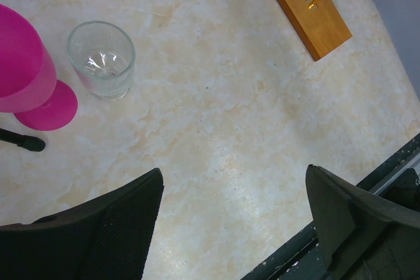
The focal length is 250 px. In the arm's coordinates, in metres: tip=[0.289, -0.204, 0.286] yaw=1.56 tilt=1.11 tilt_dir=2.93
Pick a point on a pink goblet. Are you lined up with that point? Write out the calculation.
Pink goblet: at (15, 64)
Spot straight below the gripper: (173, 185)
Gap right in the image ≈ -0.183 m
Gap up in the image ≈ 0.119 m
Image right, in the arm's axes = (cos(yaw), sin(yaw)) = (cos(1.56), sin(1.56)) = (0.011, 1.000)
Image up, in the arm's axes = (-sin(yaw), cos(yaw)) = (-1.000, 0.011)
Move = gap right × image right + gap up × image up = -0.183 × (0.011, 1.000) + 0.119 × (-1.000, 0.011) = (-0.121, -0.182) m
Goal = tip + move = (0.289, -0.204) + (-0.121, -0.182) = (0.168, -0.386) m
Distance to move = √((-0.121)² + (-0.182)²) = 0.219 m
Lined up (within 0.02 m)? 0.219 ≥ 0.02, so no
